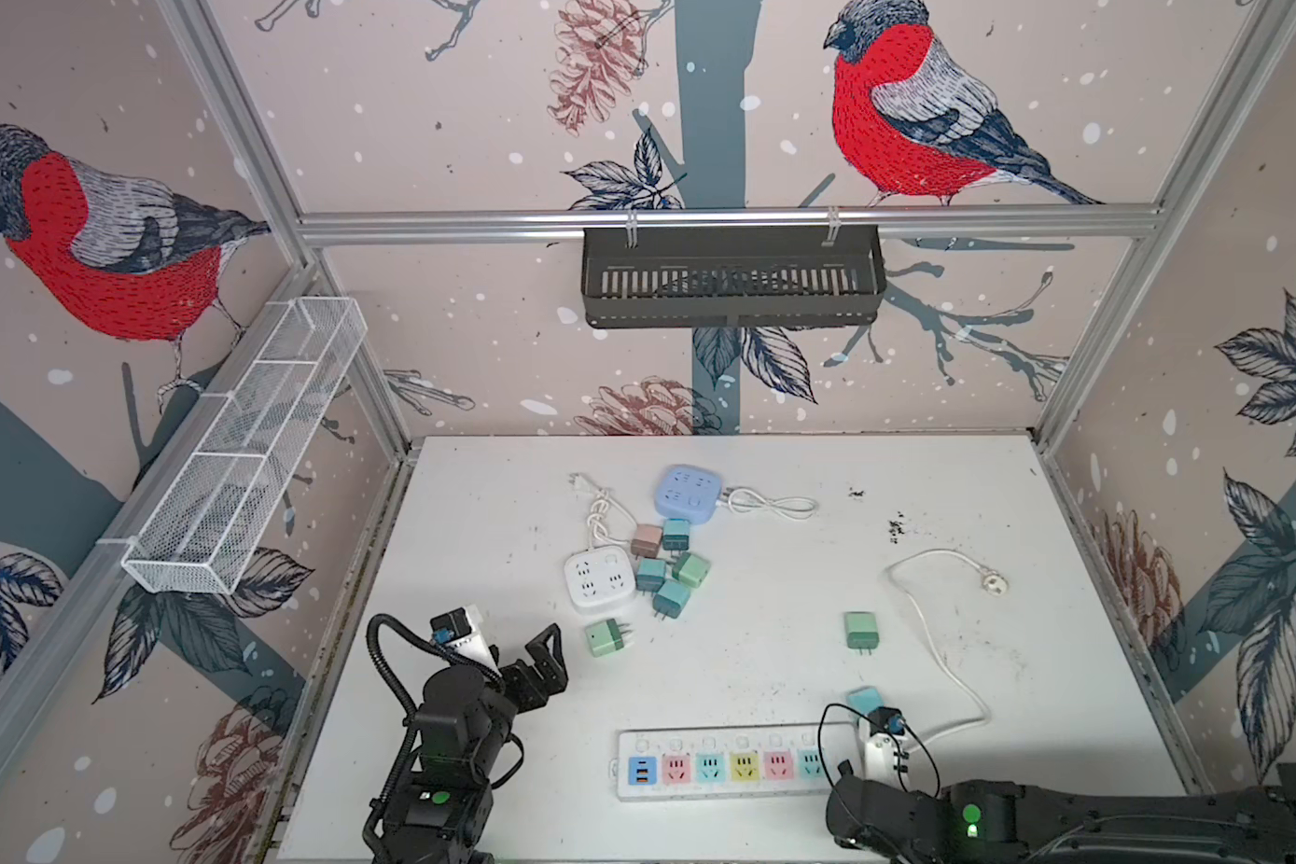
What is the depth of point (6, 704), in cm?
53.7
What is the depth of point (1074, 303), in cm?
106.5
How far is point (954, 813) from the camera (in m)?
0.602
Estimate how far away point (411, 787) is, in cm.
64.0
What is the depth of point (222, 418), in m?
0.770
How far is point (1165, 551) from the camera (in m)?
0.955
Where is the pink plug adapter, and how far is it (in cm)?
(648, 536), 107.9 cm
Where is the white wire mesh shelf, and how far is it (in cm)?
(203, 530), 71.9 cm
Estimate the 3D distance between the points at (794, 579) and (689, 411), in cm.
38.2
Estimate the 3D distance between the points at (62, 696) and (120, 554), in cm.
12.9
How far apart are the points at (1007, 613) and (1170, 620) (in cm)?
21.2
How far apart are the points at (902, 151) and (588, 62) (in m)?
0.420
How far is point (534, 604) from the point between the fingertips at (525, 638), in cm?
17.1
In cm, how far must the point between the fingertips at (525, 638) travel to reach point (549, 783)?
18.4
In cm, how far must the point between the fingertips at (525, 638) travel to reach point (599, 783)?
20.2
